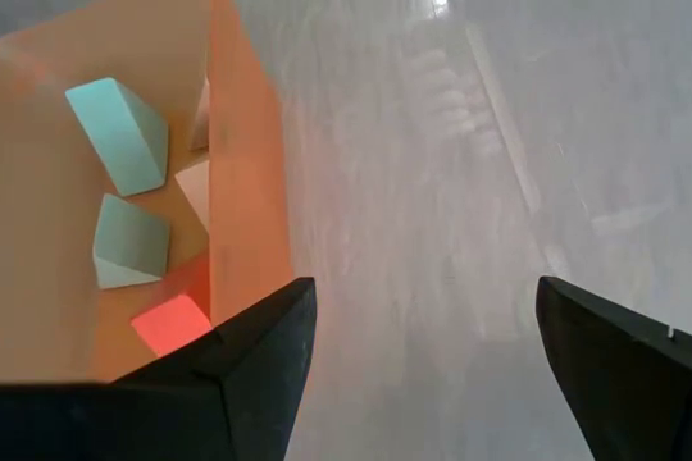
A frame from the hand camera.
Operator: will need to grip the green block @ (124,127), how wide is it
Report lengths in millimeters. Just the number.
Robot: 36
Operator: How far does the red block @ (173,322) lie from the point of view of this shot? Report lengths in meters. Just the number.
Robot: 0.169
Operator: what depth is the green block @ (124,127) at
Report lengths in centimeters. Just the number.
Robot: 21.2
